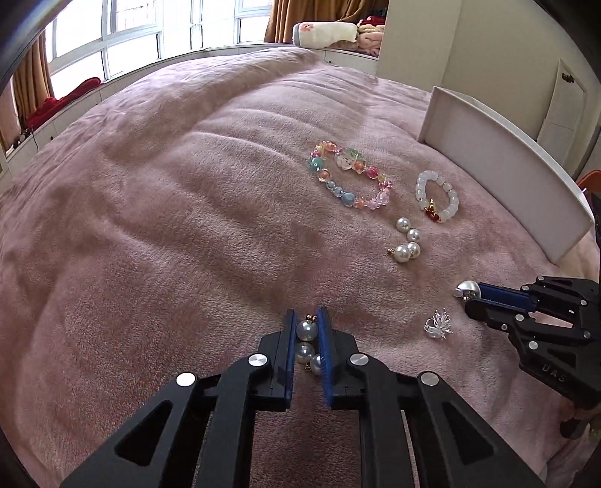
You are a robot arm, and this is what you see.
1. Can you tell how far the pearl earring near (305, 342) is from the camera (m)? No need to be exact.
0.11 m
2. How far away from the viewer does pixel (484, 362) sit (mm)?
118 mm
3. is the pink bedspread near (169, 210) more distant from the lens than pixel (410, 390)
yes
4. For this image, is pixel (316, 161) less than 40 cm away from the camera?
yes
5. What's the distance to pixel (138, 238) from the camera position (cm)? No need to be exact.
12 cm
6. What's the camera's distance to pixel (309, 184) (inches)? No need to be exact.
7 in
